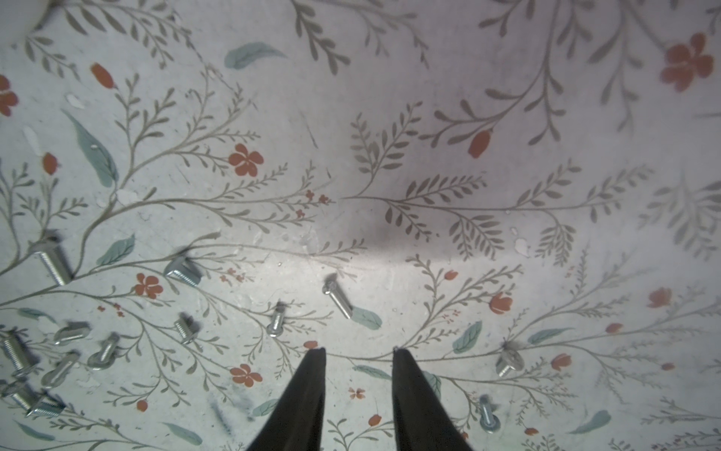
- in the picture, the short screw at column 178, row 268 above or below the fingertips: above
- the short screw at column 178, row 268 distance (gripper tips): 98 millimetres
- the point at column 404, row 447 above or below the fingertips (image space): below
